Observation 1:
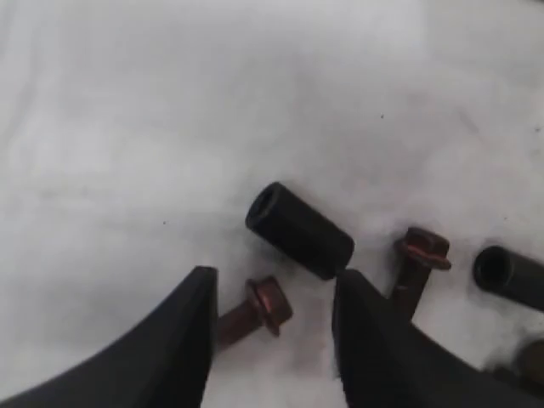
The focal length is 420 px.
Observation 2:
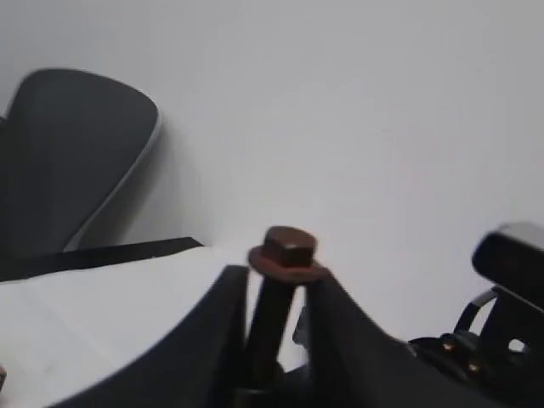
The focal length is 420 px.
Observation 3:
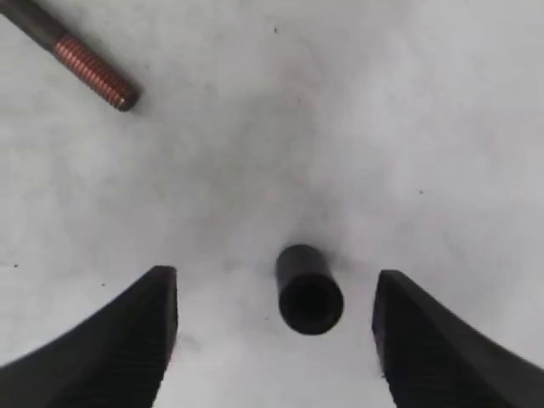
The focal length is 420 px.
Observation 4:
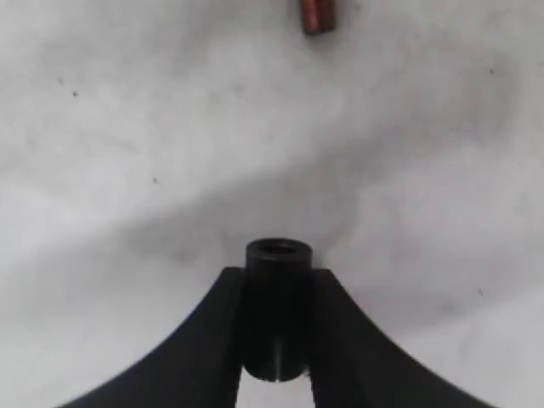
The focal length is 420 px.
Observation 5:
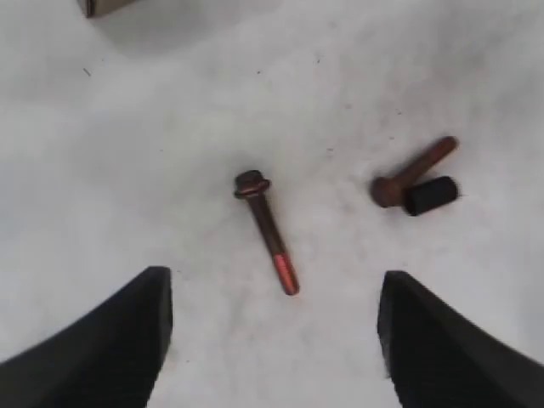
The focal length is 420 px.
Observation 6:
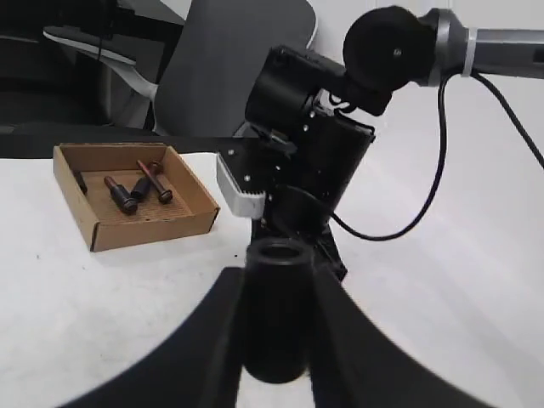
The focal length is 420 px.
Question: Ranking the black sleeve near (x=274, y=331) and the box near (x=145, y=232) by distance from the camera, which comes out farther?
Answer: The box sits farther back.

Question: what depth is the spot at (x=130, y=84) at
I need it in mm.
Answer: About 1385 mm.

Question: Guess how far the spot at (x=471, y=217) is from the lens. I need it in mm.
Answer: Roughly 800 mm from the viewpoint.

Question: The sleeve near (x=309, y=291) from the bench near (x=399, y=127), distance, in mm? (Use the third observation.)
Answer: Estimated: 64 mm.

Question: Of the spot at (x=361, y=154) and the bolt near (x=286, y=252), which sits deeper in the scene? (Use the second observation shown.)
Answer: The spot at (x=361, y=154) is further away.

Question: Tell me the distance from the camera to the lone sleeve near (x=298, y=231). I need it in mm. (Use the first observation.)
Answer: About 140 mm.

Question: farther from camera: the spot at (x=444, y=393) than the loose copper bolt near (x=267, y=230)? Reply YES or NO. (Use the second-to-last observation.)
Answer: NO

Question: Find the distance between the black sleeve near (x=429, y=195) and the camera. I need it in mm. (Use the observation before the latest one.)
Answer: Estimated at 257 mm.

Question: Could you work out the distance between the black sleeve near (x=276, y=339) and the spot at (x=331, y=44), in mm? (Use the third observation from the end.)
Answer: I'd say 82 mm.

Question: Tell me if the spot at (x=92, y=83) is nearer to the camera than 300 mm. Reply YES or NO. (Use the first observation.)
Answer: YES

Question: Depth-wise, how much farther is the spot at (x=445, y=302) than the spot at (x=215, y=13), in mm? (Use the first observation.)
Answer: Around 36 mm deeper.

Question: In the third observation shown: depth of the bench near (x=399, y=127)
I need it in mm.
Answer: 144 mm or so.

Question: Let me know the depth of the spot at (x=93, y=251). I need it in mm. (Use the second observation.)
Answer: It's roughly 700 mm from the lens.

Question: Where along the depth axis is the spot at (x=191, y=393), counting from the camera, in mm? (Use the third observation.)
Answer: About 150 mm from the camera.

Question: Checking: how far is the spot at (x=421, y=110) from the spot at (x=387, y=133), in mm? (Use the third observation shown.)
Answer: Close to 14 mm.

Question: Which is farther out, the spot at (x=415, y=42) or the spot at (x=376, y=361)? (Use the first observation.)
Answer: The spot at (x=415, y=42) is the farther one.

